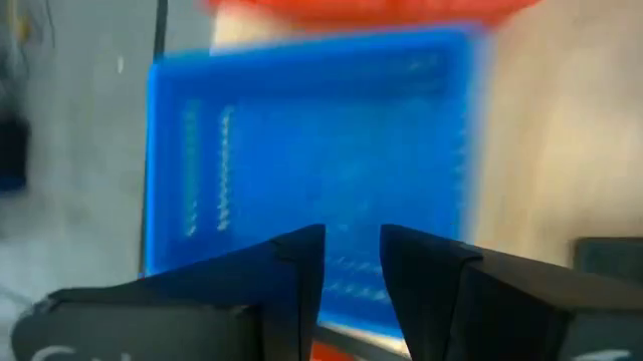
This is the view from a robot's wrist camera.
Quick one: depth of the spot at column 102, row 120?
1.84 m
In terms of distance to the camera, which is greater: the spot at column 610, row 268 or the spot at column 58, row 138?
the spot at column 58, row 138
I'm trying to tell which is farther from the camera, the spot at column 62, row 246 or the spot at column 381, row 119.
the spot at column 62, row 246
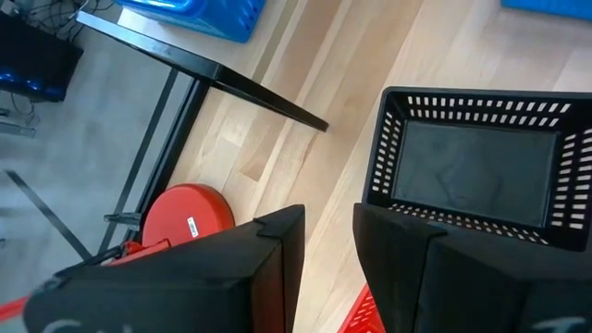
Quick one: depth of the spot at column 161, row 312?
0.04 m
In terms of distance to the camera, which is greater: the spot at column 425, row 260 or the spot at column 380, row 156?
the spot at column 380, row 156
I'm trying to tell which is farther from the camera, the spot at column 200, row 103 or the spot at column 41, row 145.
the spot at column 41, row 145
